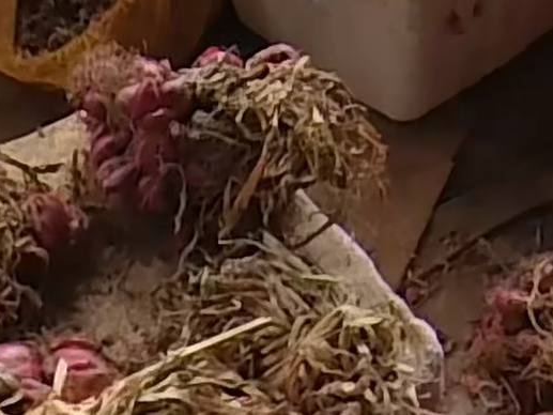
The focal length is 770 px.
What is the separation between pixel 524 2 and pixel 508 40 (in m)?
0.060

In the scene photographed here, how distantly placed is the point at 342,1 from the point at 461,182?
0.996 ft

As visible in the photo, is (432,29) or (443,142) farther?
(443,142)

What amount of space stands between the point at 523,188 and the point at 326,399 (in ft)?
2.145

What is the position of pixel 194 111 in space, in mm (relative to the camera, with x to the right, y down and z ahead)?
(-62, -72, 583)

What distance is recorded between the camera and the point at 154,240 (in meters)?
0.628

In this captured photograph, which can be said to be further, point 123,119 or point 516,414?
point 516,414

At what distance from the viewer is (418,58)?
1.038 meters

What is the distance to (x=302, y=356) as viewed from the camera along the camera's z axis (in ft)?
1.612

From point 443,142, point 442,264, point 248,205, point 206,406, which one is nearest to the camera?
point 206,406

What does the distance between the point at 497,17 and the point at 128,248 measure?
28.49 inches

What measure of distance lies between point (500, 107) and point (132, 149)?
669 mm

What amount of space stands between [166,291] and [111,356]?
63 millimetres

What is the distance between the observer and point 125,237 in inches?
24.77

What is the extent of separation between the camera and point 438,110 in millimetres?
1143

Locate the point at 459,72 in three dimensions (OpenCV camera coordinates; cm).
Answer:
(26.7, -19.7, 112.3)

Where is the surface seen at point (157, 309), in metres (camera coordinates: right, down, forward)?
(-0.091, 0.079, 0.599)

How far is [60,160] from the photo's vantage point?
0.704m

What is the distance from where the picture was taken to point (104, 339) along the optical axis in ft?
1.926

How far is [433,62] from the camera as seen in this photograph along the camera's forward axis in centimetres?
106.9

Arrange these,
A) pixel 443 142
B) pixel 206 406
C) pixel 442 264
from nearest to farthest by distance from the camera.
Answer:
pixel 206 406, pixel 442 264, pixel 443 142

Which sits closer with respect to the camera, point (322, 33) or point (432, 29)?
point (432, 29)

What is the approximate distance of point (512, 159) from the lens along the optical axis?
107.1 centimetres
